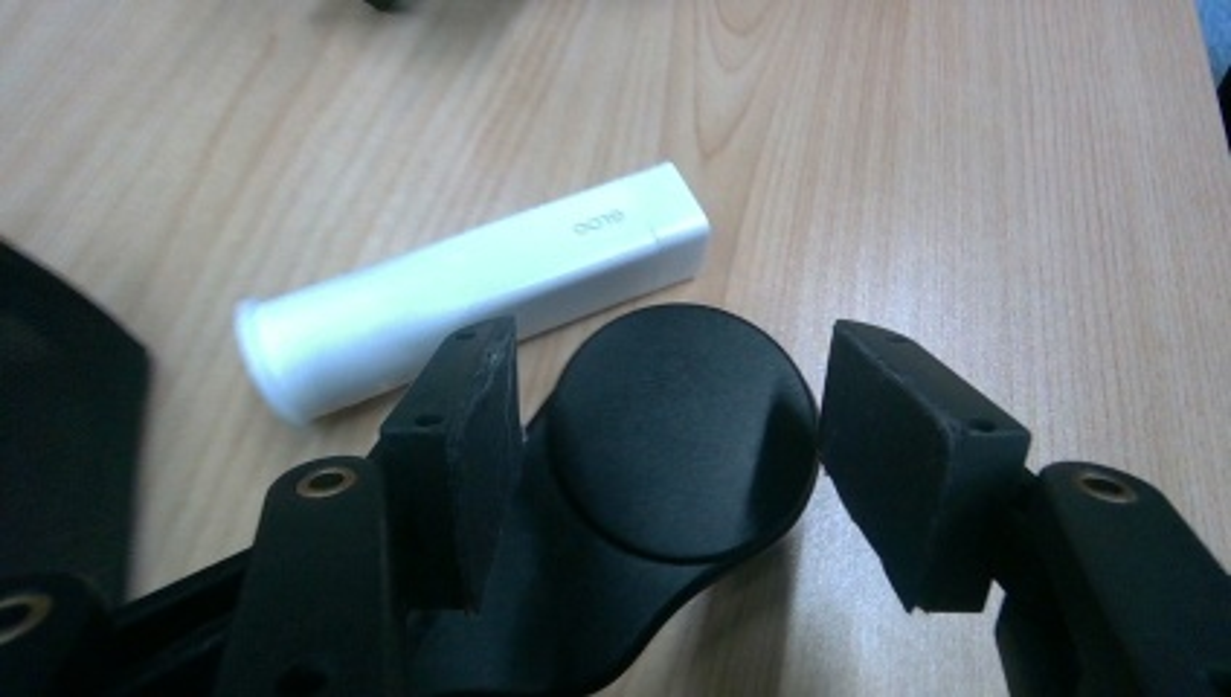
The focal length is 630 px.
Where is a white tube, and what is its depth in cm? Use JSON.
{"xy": [465, 286], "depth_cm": 12.0}
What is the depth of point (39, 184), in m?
0.158
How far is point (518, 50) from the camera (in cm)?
17.5
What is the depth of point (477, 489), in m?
0.077
